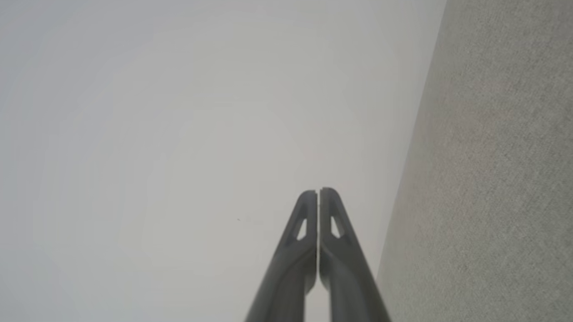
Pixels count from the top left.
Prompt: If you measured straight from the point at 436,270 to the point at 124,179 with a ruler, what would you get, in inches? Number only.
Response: 19.4

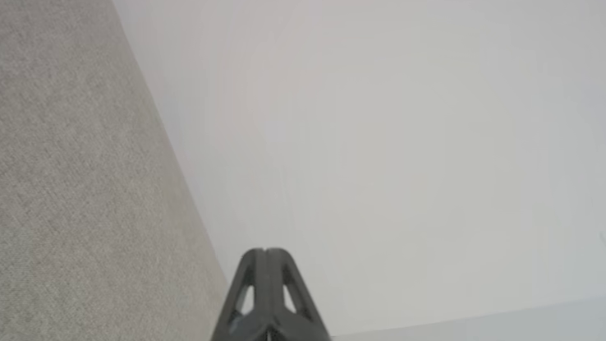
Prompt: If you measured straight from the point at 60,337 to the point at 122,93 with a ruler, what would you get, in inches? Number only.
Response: 7.4

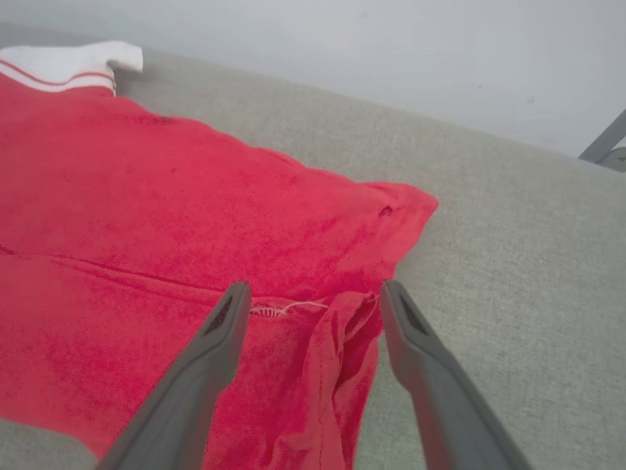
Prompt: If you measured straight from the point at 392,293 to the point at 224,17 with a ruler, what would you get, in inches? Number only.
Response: 17.9

